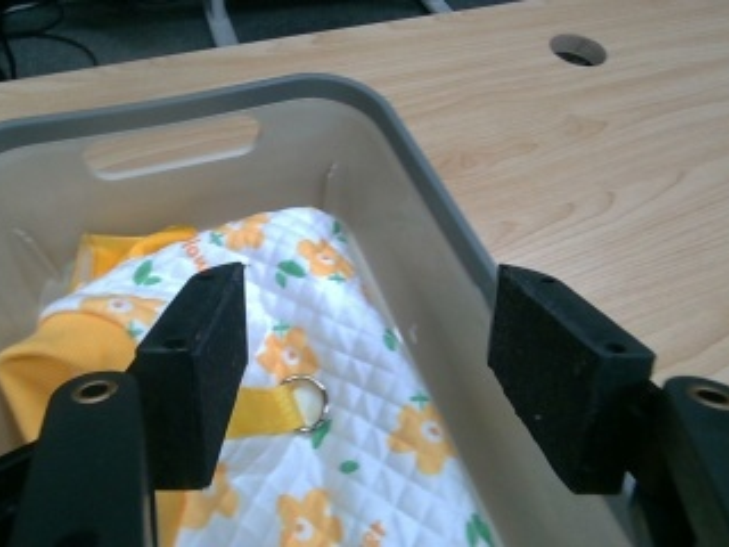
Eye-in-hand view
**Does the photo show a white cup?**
No

**Find the distance between the spot at (71, 399) and the camera.**
Approximately 6 cm.

**The spot at (99, 226) is how far from the camera?**
The spot at (99, 226) sits about 24 cm away.

**So how far away from us is the quilted cloth @ (340, 377) in this picture?**
Around 21 cm.

